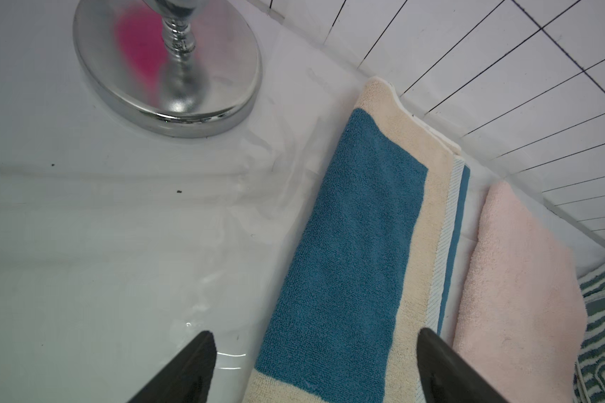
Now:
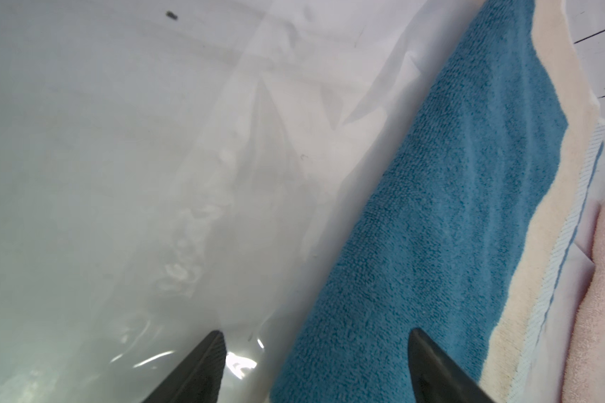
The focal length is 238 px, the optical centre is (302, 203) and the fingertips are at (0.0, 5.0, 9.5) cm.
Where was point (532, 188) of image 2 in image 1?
[406, 217]
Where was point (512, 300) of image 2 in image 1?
[408, 290]
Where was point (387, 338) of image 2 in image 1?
[314, 323]
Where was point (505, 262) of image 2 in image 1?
[394, 266]
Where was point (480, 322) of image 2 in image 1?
[382, 307]
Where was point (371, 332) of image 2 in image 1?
[303, 321]
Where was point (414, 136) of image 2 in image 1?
[313, 211]
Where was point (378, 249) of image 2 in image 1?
[300, 276]
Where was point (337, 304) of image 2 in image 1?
[282, 309]
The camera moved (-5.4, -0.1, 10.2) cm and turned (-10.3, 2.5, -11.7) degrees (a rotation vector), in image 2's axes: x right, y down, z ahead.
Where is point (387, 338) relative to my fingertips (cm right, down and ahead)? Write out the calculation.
Match in image 1: (314, 323)
Lens distortion: small
Corrected for the turn = (314, 323) rotated by (10.3, -2.5, 11.7) degrees = (284, 273)
Shift in x = 284 − 387 = -103 px
Pixels from centre = 284 − 302 = -18 px
Depth = (focal length × move right − pixels from centre × move ahead) ÷ shift = (238 × (-5.4) − (-18) × 10.2) ÷ (-103) = (-1285.2 − (-183.6)) ÷ (-103) = -1101.6 ÷ (-103) = 10.7 cm
Right of the camera ≈ 3.9 cm
Down from the camera ≈ 5.7 cm
Offset = (right, down, depth) − fingertips = (3.9, 5.7, 10.7) − (0.0, 5.0, 9.5) = (3.9, 0.7, 1.2) cm
Between the fingers? maybe
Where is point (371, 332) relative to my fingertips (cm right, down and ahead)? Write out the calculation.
Match in image 1: (303, 321)
Lens distortion: small
Corrected for the turn = (303, 321) rotated by (10.3, -2.5, 11.7) degrees = (275, 269)
Shift in x = 275 − 371 = -96 px
Pixels from centre = 275 − 302 = -27 px
Depth = (focal length × move right − pixels from centre × move ahead) ÷ shift = (238 × (-5.4) − (-27) × 10.2) ÷ (-96) = (-1285.2 − (-275.4)) ÷ (-96) = -1009.8 ÷ (-96) = 10.5 cm
Right of the camera ≈ 3.1 cm
Down from the camera ≈ 5.3 cm
Offset = (right, down, depth) − fingertips = (3.1, 5.3, 10.5) − (0.0, 5.0, 9.5) = (3.1, 0.3, 1.0) cm
Between the fingers? maybe
